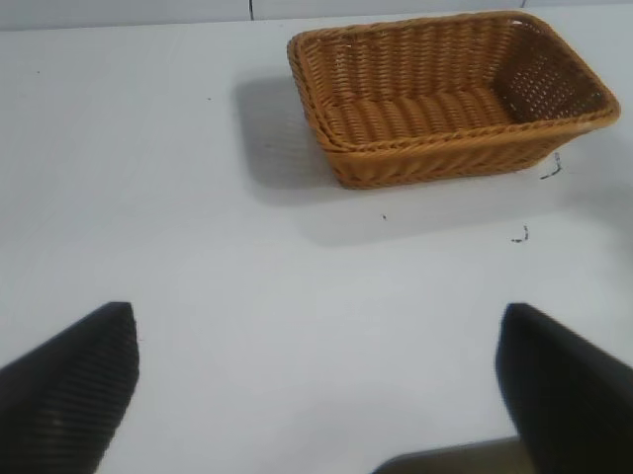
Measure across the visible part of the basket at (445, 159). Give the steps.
Physical span ≈ 25.6 cm
Opposite edges: (305, 113), (600, 79)
Span in the image = √((600 - 305)² + (113 - 79)²) = 297 px
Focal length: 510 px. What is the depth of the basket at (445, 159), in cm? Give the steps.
Depth = focal length × physical span / span in the image = 510 × 25.6 / 297 = 44.0 cm
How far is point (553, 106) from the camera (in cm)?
48.0
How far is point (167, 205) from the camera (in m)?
0.439
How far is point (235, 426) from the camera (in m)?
0.331
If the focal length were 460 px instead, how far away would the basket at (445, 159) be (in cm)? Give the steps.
Depth = focal length × physical span / span in the image = 460 × 25.6 / 297 = 39.6 cm
